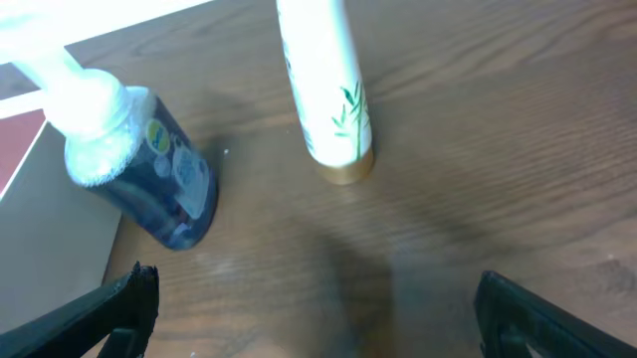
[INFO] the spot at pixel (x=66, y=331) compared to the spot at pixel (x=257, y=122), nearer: spot at pixel (x=66, y=331)
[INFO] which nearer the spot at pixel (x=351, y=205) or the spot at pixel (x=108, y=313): spot at pixel (x=108, y=313)
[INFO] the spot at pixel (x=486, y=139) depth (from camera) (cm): 24.8
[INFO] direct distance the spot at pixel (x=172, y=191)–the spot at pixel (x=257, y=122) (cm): 12.7
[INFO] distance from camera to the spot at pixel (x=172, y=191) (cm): 21.7
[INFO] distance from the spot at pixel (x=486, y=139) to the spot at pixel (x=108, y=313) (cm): 25.8
